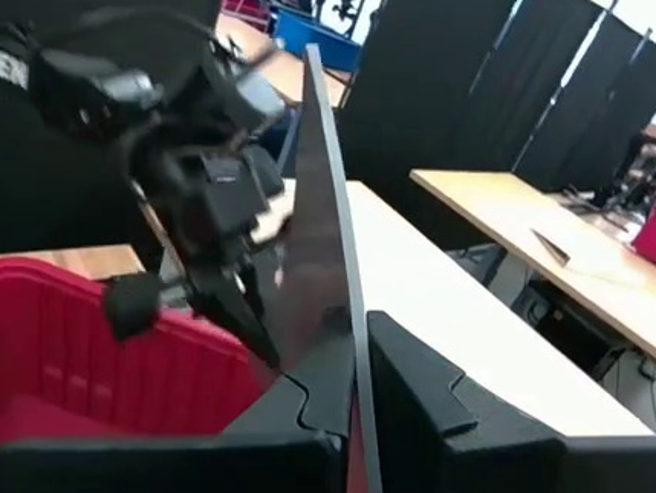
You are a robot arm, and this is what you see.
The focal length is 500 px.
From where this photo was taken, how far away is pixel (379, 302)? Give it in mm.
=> Approx. 1033 mm
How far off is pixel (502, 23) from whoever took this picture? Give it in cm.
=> Approx. 216.8 cm
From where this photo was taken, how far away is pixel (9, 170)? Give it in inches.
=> Approx. 39.1 in
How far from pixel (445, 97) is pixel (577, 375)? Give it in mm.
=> Approx. 1481 mm
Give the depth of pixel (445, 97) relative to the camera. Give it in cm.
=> Approx. 221.7 cm
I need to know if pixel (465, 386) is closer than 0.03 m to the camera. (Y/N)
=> N
